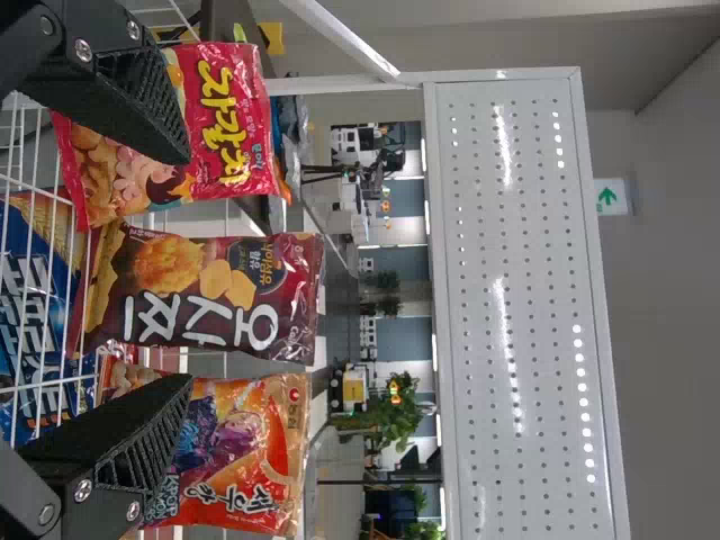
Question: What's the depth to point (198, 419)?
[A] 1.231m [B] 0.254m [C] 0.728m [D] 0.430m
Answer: D

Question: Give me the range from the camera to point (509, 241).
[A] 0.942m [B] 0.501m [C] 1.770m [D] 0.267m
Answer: B

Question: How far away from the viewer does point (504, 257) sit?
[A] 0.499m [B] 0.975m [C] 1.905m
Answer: A

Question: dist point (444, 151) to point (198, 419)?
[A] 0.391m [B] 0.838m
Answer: A

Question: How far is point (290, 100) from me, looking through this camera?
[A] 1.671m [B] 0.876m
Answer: A

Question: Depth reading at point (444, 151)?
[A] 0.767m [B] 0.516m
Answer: B

